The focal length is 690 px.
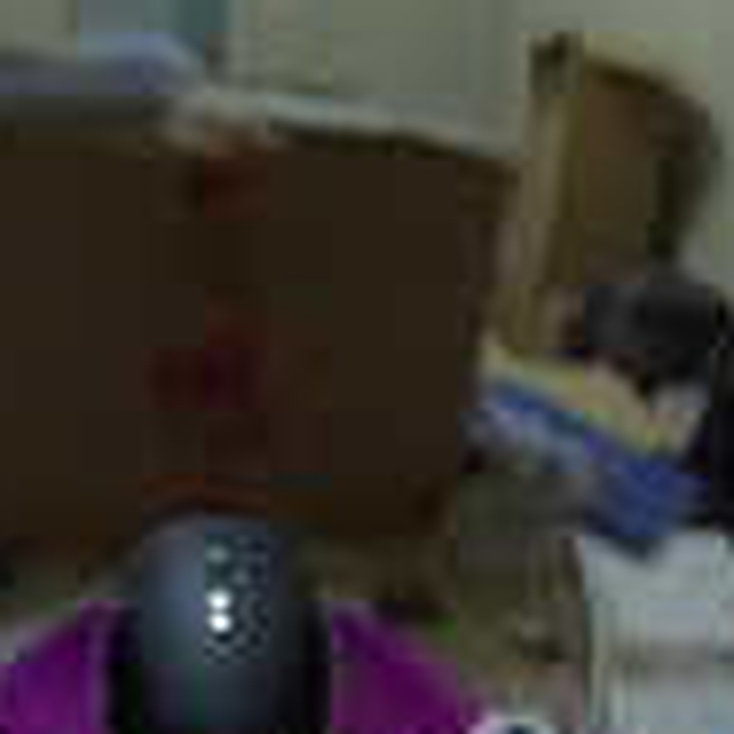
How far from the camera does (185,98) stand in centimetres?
43.6

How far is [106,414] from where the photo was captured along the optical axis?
1.405 feet

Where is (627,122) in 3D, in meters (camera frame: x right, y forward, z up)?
(0.829, 1.909, 0.717)

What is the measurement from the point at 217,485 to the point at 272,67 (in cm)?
329.0

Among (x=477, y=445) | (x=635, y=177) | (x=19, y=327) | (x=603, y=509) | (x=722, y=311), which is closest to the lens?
(x=19, y=327)

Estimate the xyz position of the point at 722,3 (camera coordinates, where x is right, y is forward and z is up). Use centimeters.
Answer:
(121.2, 173.9, 109.6)

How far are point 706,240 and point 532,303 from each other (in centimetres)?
62.2

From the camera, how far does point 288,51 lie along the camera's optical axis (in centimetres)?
330.6

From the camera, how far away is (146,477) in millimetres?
460

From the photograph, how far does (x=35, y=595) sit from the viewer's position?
426 mm

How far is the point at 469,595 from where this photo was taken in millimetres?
511

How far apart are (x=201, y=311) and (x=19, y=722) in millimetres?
344

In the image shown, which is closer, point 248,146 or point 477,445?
point 248,146

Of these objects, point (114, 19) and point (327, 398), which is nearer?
point (327, 398)

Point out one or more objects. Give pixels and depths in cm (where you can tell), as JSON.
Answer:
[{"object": "large cardboard box", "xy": [193, 311], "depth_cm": 41.9}, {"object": "dark grey computer mouse", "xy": [209, 714]}]

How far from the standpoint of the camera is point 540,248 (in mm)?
2074

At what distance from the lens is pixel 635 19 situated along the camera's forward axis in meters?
2.252

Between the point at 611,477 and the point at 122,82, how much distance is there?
551 mm
